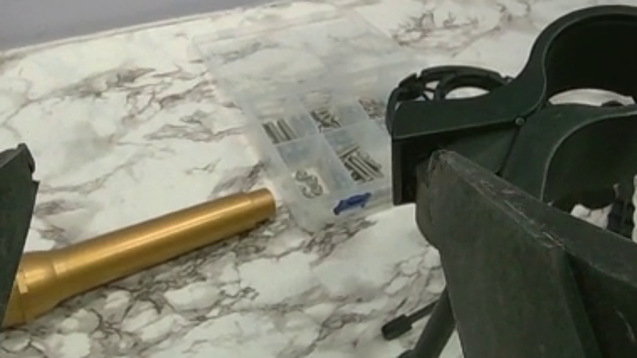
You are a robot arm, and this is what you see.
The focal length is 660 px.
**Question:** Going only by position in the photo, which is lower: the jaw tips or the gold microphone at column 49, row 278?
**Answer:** the gold microphone at column 49, row 278

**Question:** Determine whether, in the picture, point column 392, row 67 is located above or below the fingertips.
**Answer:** above

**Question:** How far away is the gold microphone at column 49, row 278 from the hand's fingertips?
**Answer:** 349mm

